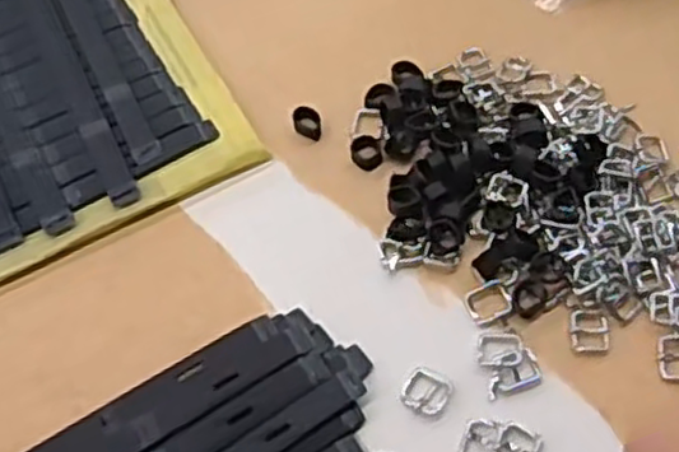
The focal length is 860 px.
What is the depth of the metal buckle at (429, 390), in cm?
40.3
